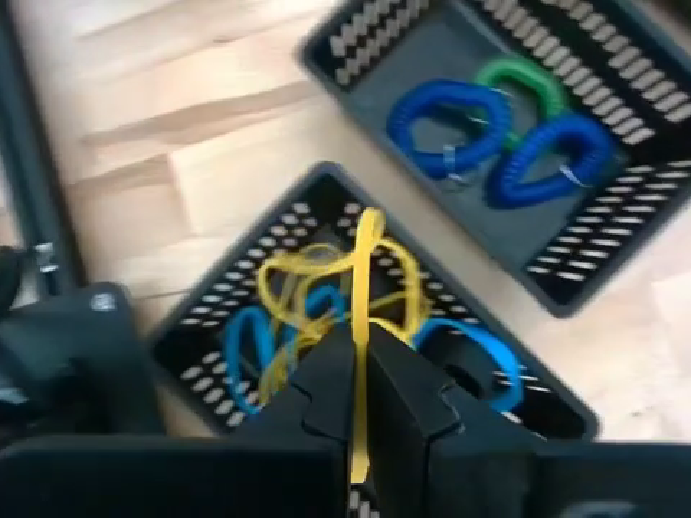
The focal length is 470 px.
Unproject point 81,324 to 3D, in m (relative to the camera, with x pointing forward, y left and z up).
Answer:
(0.210, 0.125, -0.031)

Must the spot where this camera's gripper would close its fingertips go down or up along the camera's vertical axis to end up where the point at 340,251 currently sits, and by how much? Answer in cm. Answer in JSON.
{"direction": "up", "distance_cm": 2.4}

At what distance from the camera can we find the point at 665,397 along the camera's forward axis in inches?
9.72

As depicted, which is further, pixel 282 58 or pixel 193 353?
pixel 282 58

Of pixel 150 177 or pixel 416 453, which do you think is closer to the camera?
pixel 416 453

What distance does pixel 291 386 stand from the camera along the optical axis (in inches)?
2.85

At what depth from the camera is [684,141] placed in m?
0.218

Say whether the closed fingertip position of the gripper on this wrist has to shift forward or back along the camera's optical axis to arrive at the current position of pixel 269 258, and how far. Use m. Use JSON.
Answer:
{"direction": "forward", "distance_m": 0.108}

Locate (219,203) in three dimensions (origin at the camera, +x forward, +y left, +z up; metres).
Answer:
(0.240, 0.066, 0.029)

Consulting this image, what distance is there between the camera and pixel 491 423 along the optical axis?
0.064 meters

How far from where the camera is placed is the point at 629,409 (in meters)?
0.246

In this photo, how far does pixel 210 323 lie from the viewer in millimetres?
218

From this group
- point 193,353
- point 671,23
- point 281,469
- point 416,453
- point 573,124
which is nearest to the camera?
point 281,469

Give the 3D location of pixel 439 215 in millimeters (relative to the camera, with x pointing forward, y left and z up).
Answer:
(246, -48, 23)

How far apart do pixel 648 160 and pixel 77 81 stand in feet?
0.962

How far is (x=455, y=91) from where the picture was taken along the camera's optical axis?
22.9 cm

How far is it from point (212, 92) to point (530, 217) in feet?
0.584

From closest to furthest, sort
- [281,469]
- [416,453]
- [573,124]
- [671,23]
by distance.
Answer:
[281,469] < [416,453] < [573,124] < [671,23]

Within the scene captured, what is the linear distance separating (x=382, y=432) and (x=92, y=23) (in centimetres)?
26.6

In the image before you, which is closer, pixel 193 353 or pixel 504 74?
pixel 193 353

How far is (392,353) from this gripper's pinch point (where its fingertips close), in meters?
0.023

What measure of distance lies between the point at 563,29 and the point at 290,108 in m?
0.134

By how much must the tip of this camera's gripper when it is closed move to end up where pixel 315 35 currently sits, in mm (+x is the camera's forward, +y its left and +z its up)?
(83, 14, 113)

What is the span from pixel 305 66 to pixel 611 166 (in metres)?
0.163

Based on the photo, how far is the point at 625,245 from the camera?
0.196 meters

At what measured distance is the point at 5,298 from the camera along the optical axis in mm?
182

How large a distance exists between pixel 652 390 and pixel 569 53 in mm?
173
